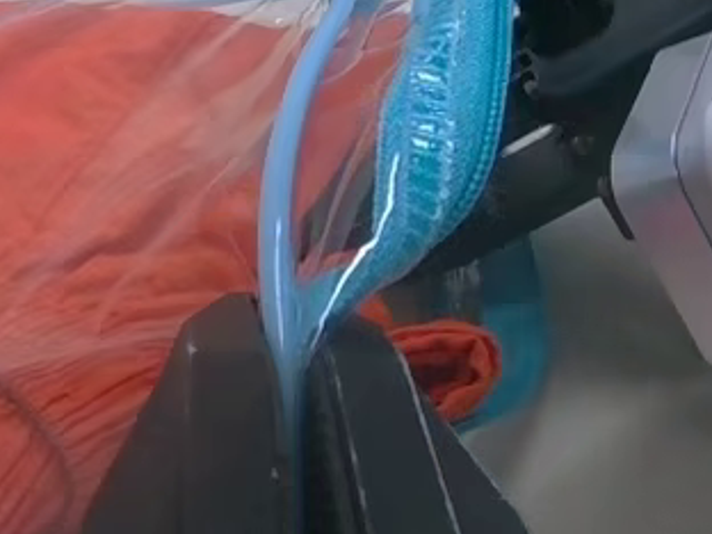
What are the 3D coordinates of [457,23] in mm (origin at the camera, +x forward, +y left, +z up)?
(108, -12, 28)

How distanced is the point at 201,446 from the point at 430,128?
1.91 inches

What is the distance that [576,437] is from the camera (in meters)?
0.19

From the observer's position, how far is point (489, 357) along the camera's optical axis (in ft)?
0.45

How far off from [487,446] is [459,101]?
0.327 ft

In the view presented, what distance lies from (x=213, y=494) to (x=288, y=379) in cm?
1.8

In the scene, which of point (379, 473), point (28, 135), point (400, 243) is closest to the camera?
point (379, 473)

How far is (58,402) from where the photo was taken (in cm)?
11.9

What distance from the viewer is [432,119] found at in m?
0.10

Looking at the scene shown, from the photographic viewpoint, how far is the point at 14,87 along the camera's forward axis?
0.17 m

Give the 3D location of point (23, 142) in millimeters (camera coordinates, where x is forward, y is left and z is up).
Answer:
(163, 62, 24)

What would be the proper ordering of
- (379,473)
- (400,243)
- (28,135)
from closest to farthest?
(379,473)
(400,243)
(28,135)

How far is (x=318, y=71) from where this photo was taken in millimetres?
117

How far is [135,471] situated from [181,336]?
17 millimetres

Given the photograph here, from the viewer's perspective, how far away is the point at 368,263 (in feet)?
0.30

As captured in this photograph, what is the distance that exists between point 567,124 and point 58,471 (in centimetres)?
9.8

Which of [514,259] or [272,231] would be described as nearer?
[272,231]

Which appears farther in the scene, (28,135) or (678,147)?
(28,135)

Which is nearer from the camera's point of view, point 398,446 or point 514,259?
point 398,446

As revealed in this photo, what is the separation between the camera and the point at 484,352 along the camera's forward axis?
0.13m

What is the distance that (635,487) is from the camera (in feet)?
0.59

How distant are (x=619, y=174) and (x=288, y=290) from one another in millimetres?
56

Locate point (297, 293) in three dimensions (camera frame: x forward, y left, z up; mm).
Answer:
(88, 6, -3)
